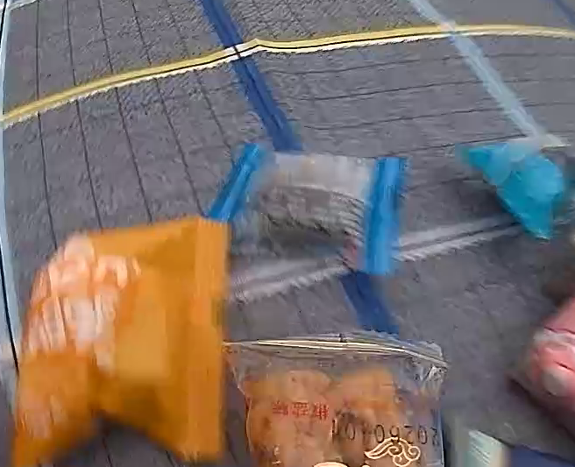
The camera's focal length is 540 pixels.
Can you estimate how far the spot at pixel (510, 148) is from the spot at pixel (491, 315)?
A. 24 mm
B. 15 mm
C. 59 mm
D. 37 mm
C
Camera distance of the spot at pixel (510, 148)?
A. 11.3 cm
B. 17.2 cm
B
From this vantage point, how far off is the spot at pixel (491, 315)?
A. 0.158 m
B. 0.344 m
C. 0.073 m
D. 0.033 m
A
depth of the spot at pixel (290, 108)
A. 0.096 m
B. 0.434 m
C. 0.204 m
C
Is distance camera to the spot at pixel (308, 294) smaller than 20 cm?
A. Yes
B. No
A
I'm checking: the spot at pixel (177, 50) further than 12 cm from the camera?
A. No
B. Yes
B
